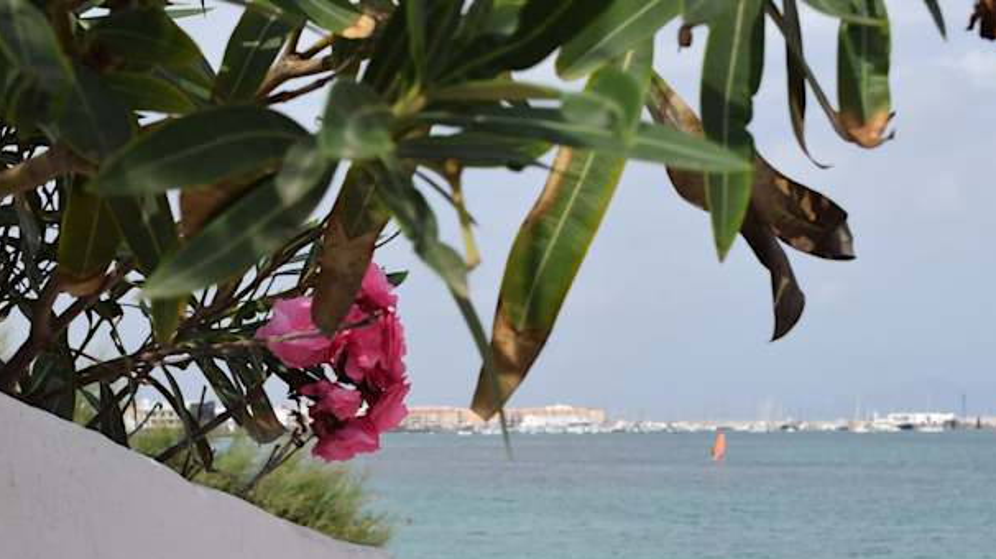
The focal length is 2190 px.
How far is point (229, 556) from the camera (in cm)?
105.7
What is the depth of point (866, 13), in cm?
94.0
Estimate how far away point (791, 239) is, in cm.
96.5
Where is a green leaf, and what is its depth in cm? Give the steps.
Pixel: (556, 244)
Endpoints: (480, 415), (648, 40)
Span in the image = sqrt((648 - 480)^2 + (415 - 40)^2) = 411 px
True span: about 17.6 cm
Distance from the camera = focal length * true span / span in the image = 2190 * 17.6 / 411 = 93.8 cm
